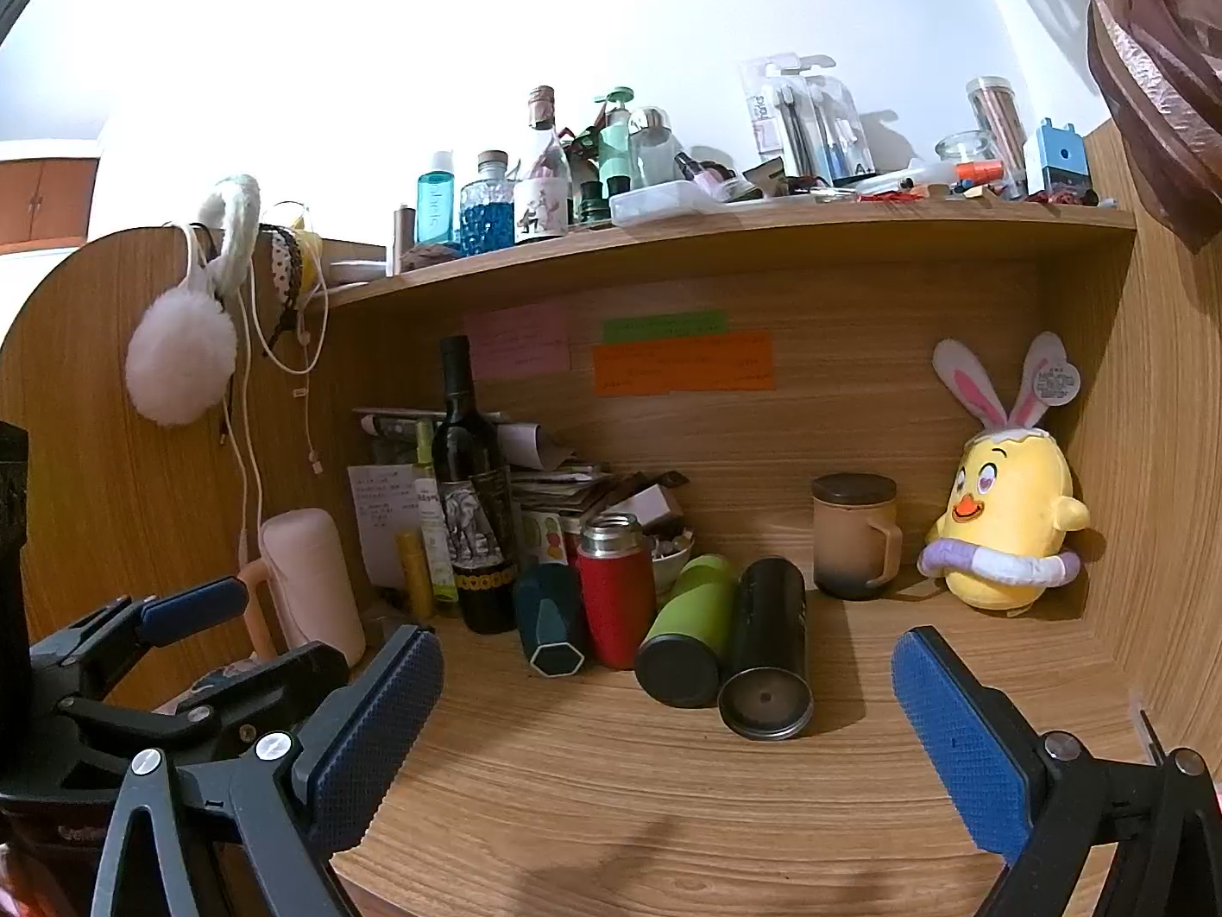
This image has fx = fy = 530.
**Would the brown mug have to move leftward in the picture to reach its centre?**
Yes.

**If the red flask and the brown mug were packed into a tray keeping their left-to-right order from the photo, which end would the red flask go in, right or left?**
Left.

